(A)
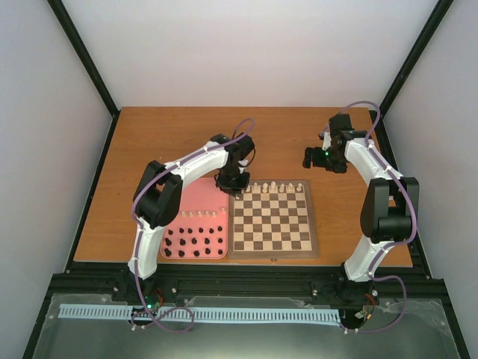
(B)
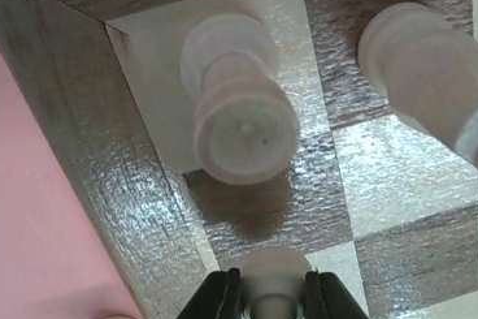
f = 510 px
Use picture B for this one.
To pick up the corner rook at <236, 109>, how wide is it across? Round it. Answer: ~1 cm.
